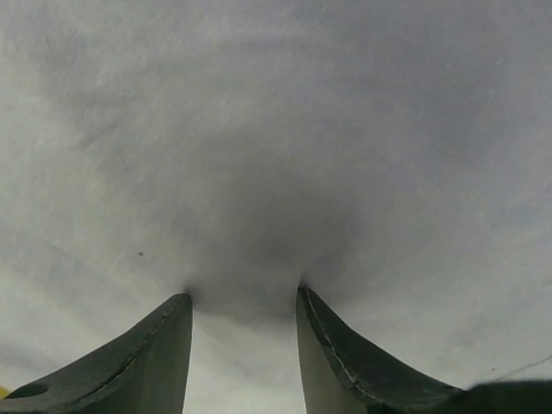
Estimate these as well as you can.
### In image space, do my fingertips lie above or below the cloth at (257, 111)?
below

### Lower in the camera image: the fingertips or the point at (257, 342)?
the point at (257, 342)

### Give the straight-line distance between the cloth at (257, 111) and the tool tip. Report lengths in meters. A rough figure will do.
0.06

